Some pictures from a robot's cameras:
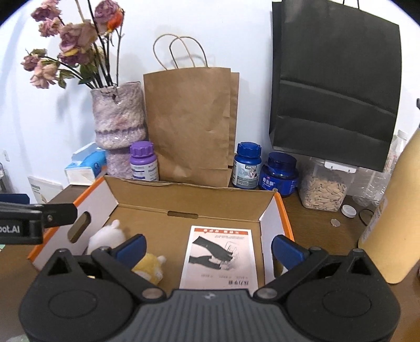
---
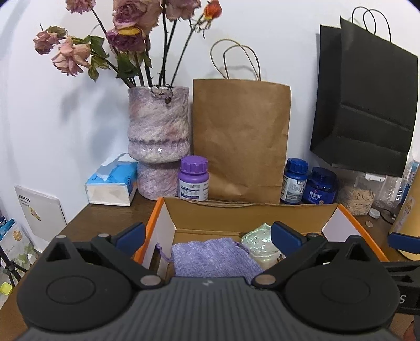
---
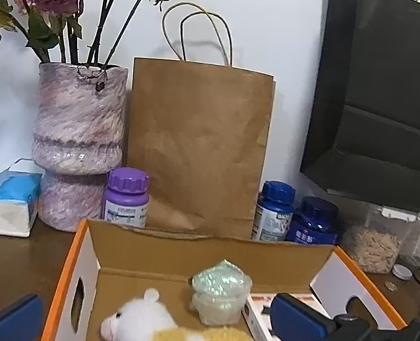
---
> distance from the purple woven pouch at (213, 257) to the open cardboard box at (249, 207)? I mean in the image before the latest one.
Around 11.7 cm
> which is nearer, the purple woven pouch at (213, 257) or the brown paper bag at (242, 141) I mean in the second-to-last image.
The purple woven pouch
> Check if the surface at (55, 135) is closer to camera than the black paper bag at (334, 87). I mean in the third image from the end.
No
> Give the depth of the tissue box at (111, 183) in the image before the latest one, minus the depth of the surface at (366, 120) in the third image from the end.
10.7 cm
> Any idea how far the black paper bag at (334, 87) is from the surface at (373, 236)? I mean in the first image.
Around 26.6 cm
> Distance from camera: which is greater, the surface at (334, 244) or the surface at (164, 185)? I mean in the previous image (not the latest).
The surface at (164, 185)
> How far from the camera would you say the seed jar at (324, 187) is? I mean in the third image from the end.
Around 35.6 cm
